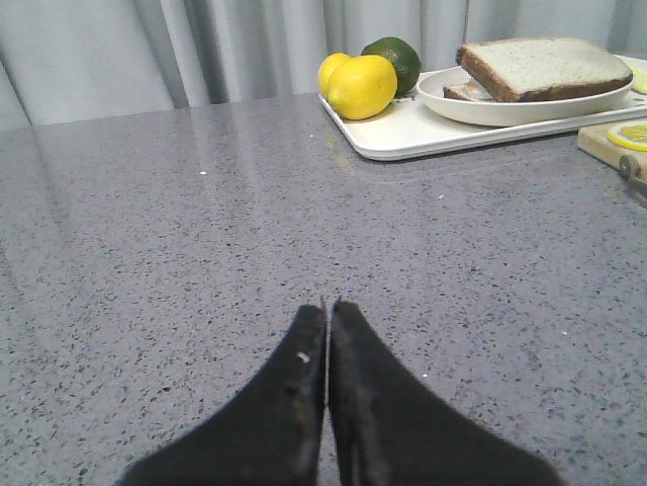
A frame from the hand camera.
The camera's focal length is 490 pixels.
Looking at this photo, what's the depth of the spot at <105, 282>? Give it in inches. 11.4
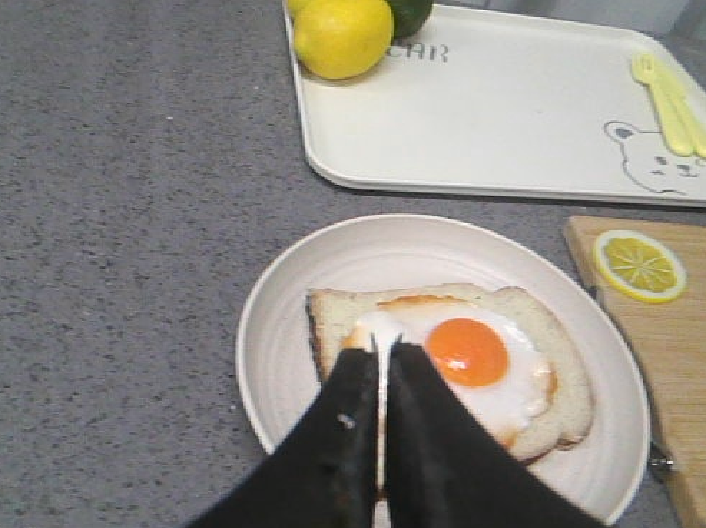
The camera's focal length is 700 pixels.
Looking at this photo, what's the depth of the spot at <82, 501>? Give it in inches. 11.2
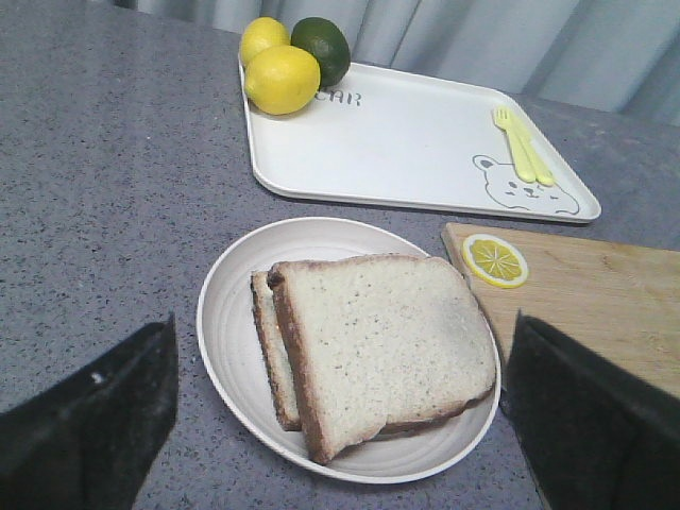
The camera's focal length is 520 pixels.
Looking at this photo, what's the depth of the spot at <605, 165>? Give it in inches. 26.9
